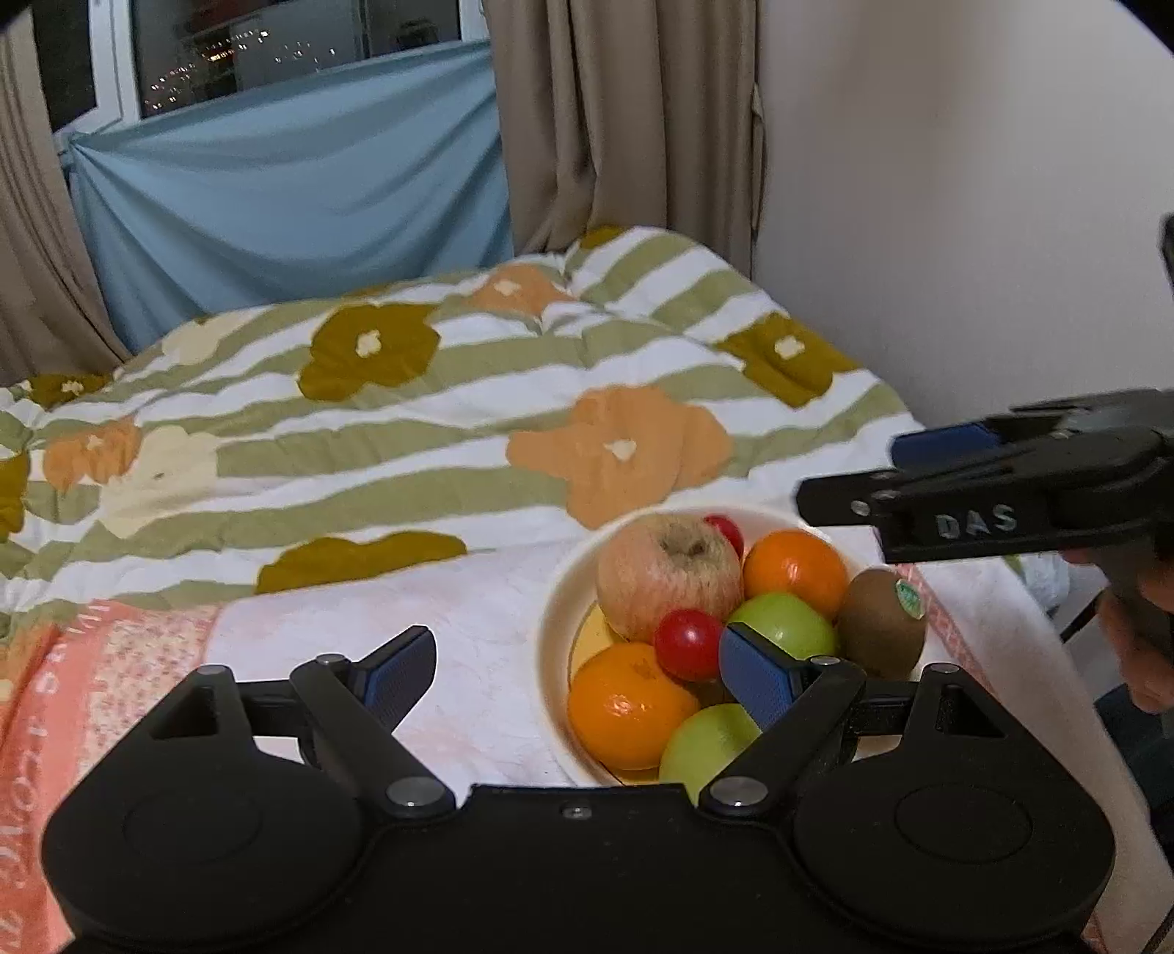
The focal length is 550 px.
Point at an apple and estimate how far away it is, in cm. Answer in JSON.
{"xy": [665, 573], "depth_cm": 23.8}
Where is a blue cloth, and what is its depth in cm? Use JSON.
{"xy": [294, 191], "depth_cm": 104.1}
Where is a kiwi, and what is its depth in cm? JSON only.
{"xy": [881, 621], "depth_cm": 21.3}
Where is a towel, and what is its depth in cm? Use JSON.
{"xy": [382, 610], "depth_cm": 30.6}
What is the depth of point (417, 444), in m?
0.690
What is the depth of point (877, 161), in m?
0.768
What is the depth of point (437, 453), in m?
0.674
